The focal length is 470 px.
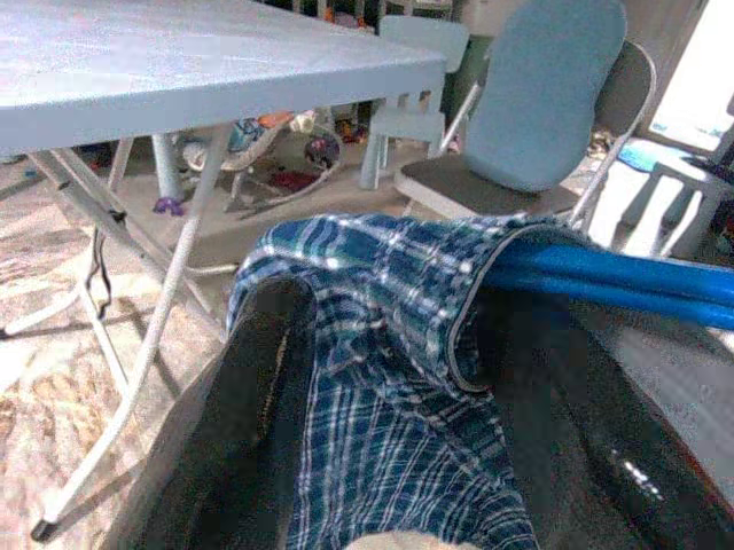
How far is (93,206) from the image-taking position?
66.5 centimetres

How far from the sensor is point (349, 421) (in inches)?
4.53

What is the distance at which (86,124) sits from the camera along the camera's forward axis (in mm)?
408

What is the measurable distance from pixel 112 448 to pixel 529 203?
927 mm

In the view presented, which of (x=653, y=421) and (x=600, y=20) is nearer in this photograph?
(x=653, y=421)

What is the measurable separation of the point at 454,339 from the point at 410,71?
60.0cm

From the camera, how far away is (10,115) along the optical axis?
37.3cm

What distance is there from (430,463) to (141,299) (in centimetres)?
115.2

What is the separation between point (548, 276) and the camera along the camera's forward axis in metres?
0.078

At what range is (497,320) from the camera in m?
0.088

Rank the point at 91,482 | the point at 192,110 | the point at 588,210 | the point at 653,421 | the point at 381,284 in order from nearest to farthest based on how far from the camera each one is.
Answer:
the point at 653,421 → the point at 381,284 → the point at 192,110 → the point at 91,482 → the point at 588,210

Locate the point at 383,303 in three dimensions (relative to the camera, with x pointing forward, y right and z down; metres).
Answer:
(0.085, 0.003, 0.005)

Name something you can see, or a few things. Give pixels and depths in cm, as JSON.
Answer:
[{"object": "blue bar", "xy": [619, 281], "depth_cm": 6.8}, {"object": "plaid cloth", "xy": [367, 343], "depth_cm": 9.6}]

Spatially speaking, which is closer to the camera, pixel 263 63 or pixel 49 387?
pixel 263 63

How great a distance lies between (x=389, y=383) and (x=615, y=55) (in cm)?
105.1

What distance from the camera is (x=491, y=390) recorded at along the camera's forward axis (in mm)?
85

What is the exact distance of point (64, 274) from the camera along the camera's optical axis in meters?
1.168

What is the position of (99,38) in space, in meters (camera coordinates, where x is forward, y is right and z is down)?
(0.565, -0.331, -0.291)
